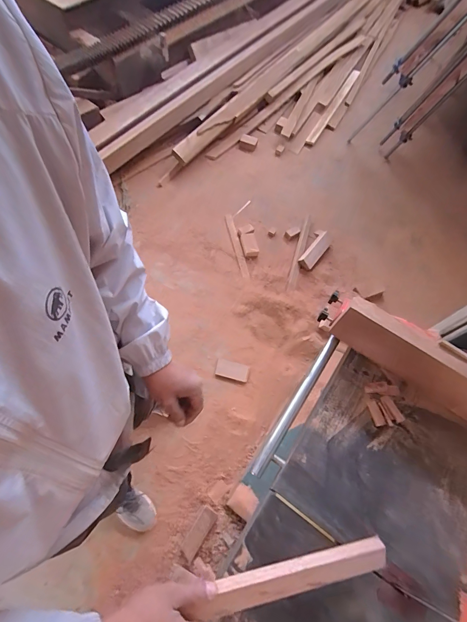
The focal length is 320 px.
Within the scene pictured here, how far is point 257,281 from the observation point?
164.6 cm

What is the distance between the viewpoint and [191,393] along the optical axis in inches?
20.34

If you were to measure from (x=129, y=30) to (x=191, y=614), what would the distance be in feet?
6.805

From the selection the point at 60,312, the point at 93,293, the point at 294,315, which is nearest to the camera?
the point at 60,312

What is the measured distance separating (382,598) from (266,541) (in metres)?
0.188

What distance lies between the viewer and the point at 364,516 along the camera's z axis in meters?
0.536

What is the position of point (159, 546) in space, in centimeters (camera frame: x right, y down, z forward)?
(-26.7, 84.8, 116.2)

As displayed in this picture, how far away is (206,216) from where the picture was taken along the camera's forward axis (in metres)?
1.762

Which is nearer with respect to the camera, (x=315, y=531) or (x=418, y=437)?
(x=315, y=531)

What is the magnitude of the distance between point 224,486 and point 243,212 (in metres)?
1.353

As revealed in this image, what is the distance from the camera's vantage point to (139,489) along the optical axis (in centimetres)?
124.1

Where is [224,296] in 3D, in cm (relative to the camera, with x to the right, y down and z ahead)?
(-4.6, -7.3, 161.8)

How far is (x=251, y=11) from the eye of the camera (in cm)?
158.0

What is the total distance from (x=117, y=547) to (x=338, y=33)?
10.099 ft

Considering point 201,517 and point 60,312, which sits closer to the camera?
point 60,312

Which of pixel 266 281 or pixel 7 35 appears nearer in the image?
pixel 7 35

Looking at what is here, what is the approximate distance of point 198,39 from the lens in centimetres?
166.1

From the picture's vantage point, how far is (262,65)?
190.1 centimetres

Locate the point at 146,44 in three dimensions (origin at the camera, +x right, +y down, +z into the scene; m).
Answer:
(-0.415, -1.274, 1.542)

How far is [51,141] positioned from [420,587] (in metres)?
0.728

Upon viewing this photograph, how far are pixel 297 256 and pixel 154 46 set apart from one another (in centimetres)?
123.0

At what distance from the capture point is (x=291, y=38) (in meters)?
1.975

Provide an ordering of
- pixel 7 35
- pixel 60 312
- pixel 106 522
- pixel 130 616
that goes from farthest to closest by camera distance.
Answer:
pixel 106 522
pixel 130 616
pixel 60 312
pixel 7 35
